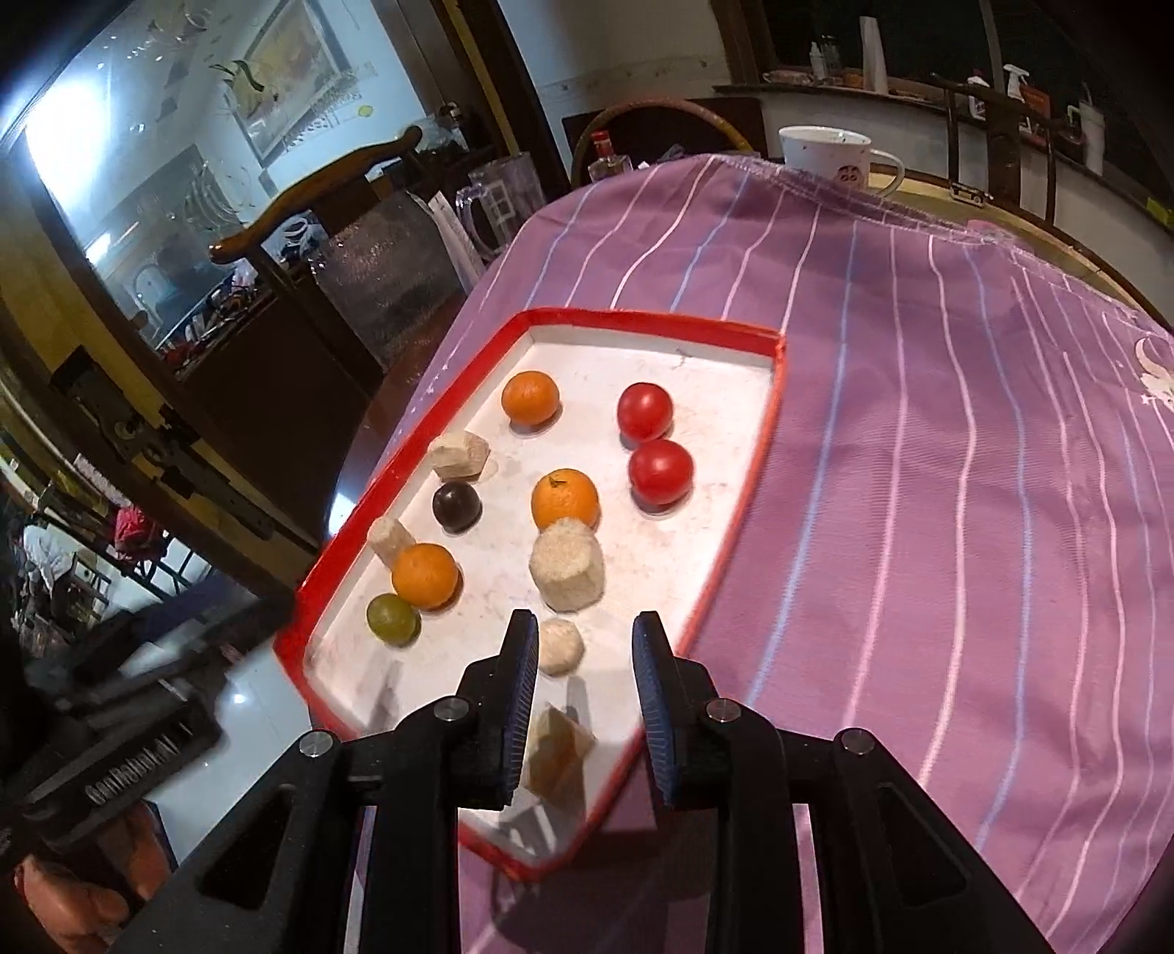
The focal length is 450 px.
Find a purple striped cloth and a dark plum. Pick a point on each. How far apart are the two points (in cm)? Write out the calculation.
Purple striped cloth: at (954, 514), depth ~ 16.8 cm
Dark plum: at (456, 505), depth ~ 24.1 cm
Gap in the image plane ~ 25.6 cm
Depth gap = 24.1 - 16.8 = 7.3 cm
Total distance = sqrt(gap in the image plane**2 + depth gap**2) = sqrt(25.6**2 + 7.3**2) = 26.6 cm
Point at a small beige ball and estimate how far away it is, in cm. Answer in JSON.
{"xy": [560, 646], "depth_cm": 18.2}
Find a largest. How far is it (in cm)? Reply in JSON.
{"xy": [567, 566], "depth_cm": 18.7}
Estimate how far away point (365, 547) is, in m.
0.259
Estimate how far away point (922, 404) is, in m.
0.200
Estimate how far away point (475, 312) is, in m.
0.367
